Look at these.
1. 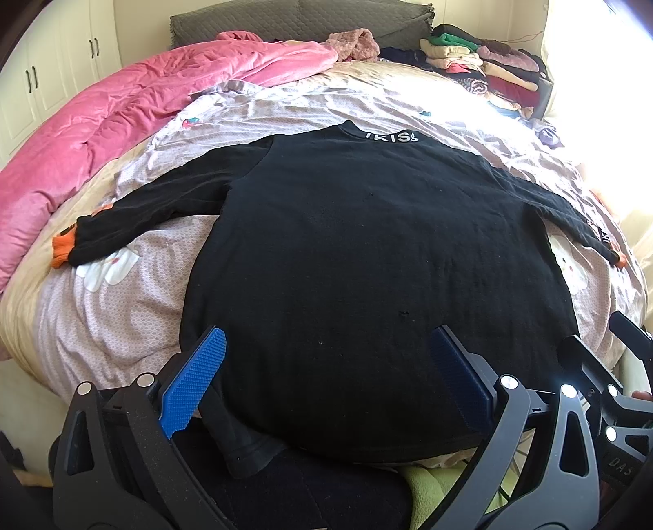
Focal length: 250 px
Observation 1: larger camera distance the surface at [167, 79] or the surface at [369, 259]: surface at [167, 79]
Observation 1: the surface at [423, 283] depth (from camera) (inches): 8.4
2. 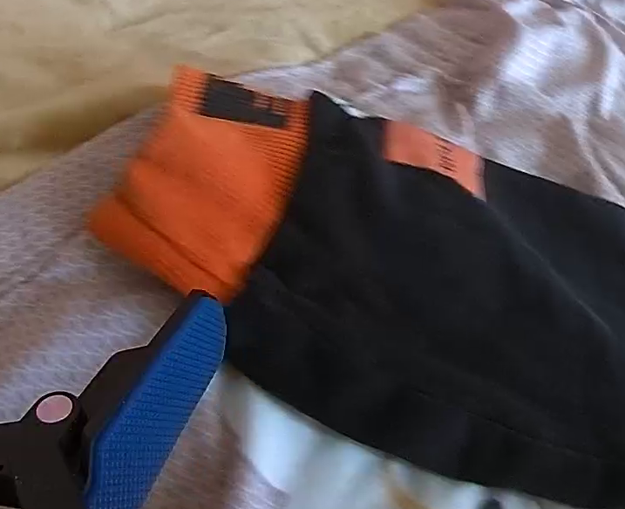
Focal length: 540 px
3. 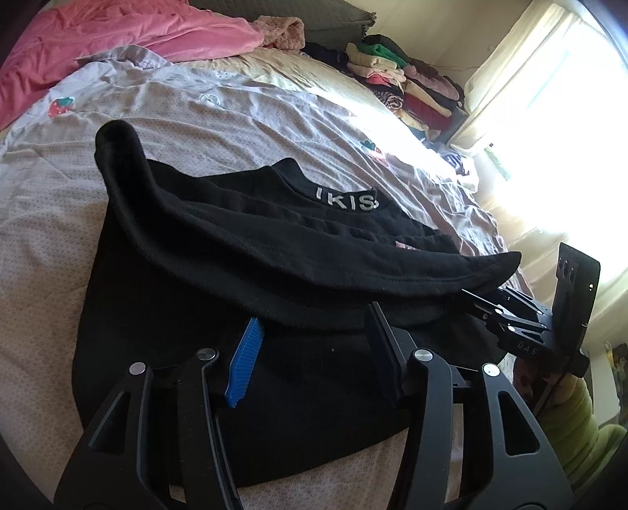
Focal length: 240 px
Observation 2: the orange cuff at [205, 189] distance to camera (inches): 6.1
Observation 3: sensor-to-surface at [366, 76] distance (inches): 51.7
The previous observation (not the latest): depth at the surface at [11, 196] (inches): 6.6
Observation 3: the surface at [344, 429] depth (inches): 4.5
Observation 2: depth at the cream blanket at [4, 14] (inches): 8.6
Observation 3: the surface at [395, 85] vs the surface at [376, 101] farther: surface at [395, 85]
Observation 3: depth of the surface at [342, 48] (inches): 55.6
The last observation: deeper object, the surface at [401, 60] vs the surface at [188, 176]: surface at [401, 60]
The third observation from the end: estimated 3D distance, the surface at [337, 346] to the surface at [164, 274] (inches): 6.7
